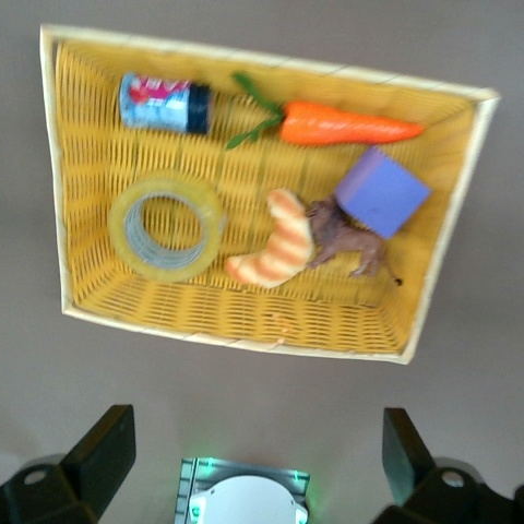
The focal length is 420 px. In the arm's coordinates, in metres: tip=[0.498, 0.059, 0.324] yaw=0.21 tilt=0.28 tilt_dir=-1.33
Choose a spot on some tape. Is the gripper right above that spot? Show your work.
Tape: at (158, 262)
Where the gripper would land: (274, 207)
Gap right in the picture ≈ -0.124 m
Gap up in the picture ≈ -0.052 m
Picture right, in the arm's axes = (cos(yaw), sin(yaw)) = (cos(0.21), sin(0.21)) = (0.978, 0.208)
Picture up, in the arm's axes = (-sin(yaw), cos(yaw)) = (-0.208, 0.978)
Move = gap right * picture right + gap up * picture up = -0.124 * (0.978, 0.208) + (-0.052) * (-0.208, 0.978) = (-0.110, -0.077) m
Target = tip + move = (0.498, 0.059) + (-0.110, -0.077) = (0.388, -0.018) m
Length of the move = sqrt((-0.110)^2 + (-0.077)^2) = 0.134 m
Lined up (within 0.02 m)? 0.134 >= 0.02, so no
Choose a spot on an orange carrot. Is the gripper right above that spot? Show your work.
Orange carrot: at (308, 122)
Where the gripper would land: (274, 207)
Gap right in the picture ≈ 0.034 m
Gap up in the picture ≈ 0.087 m
Picture right, in the arm's axes = (cos(yaw), sin(yaw)) = (cos(0.21), sin(0.21)) = (0.978, 0.208)
Picture up, in the arm's axes = (-sin(yaw), cos(yaw)) = (-0.208, 0.978)
Move = gap right * picture right + gap up * picture up = 0.034 * (0.978, 0.208) + 0.087 * (-0.208, 0.978) = (0.015, 0.092) m
Target = tip + move = (0.498, 0.059) + (0.015, 0.092) = (0.513, 0.151) m
Length of the move = sqrt(0.015^2 + 0.092^2) = 0.093 m
Lined up (within 0.02 m)? 0.093 >= 0.02, so no
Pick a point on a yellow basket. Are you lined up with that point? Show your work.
Yellow basket: at (325, 313)
Where the gripper would land: (274, 207)
Gap right in the picture ≈ 0.057 m
Gap up in the picture ≈ -0.130 m
Picture right, in the arm's axes = (cos(yaw), sin(yaw)) = (cos(0.21), sin(0.21)) = (0.978, 0.208)
Picture up, in the arm's axes = (-sin(yaw), cos(yaw)) = (-0.208, 0.978)
Move = gap right * picture right + gap up * picture up = 0.057 * (0.978, 0.208) + (-0.130) * (-0.208, 0.978) = (0.083, -0.115) m
Target = tip + move = (0.498, 0.059) + (0.083, -0.115) = (0.581, -0.056) m
Length of the move = sqrt(0.083^2 + (-0.115)^2) = 0.142 m
Lined up (within 0.02 m)? 0.142 >= 0.02, so no
